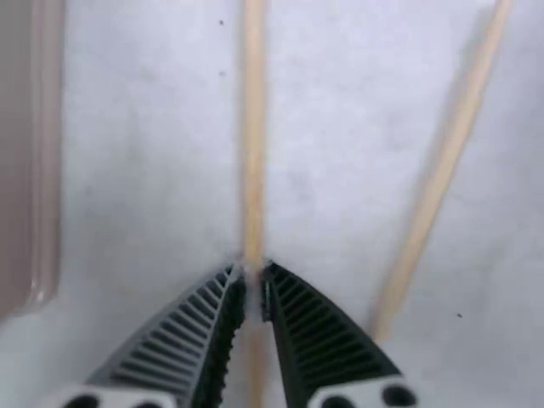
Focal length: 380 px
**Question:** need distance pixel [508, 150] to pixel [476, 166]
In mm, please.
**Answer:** I'd say 10 millimeters.

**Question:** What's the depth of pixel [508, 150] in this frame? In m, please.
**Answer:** Roughly 0.114 meters.

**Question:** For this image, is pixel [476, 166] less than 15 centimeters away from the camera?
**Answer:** Yes.

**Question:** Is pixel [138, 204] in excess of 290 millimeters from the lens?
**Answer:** No.

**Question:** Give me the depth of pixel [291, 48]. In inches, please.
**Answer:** The depth is 4.5 inches.

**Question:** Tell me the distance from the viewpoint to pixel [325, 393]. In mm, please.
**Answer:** Roughly 77 millimeters.

